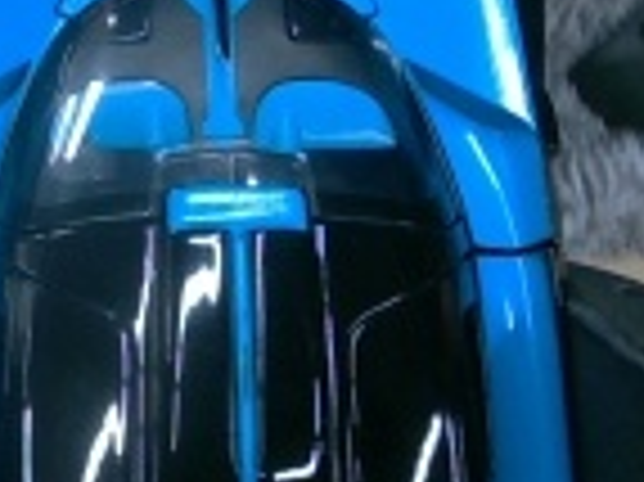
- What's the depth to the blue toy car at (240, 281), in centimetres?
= 8.0
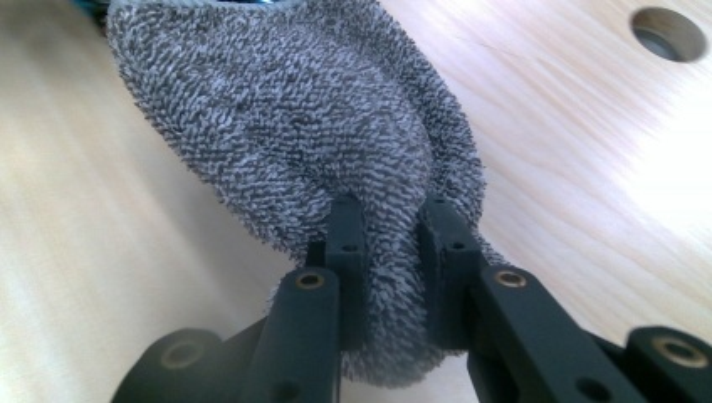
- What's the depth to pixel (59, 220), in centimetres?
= 15.9
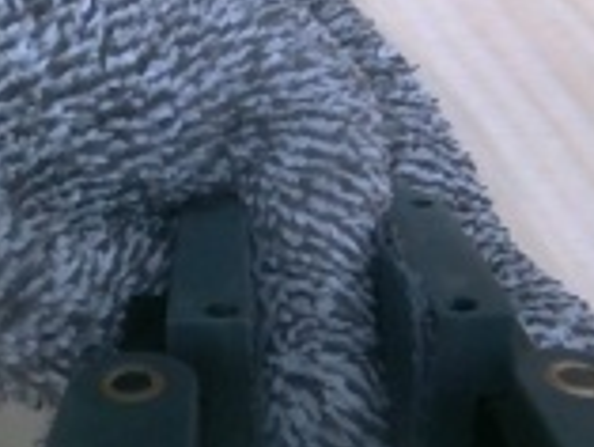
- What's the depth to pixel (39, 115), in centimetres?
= 7.5
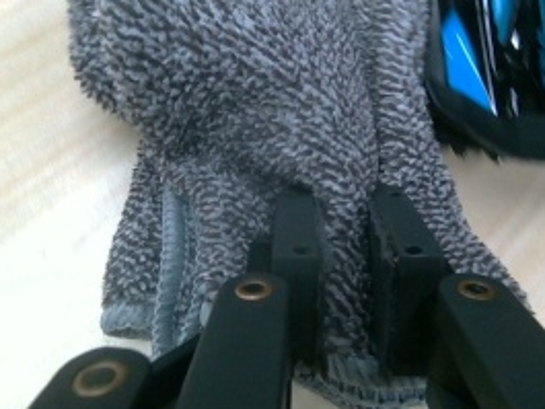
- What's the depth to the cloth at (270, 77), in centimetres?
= 8.7
